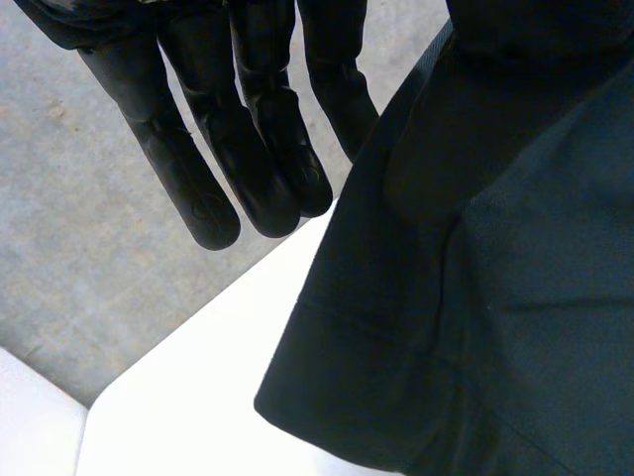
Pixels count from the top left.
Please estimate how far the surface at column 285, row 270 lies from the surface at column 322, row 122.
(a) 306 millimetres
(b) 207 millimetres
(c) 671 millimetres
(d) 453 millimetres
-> a
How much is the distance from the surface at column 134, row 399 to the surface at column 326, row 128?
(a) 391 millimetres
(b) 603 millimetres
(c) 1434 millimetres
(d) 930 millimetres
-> b
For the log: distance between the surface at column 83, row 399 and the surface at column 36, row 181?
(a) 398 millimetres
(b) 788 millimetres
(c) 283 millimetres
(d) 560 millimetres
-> a
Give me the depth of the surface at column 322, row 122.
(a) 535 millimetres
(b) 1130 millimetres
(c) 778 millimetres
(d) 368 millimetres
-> c
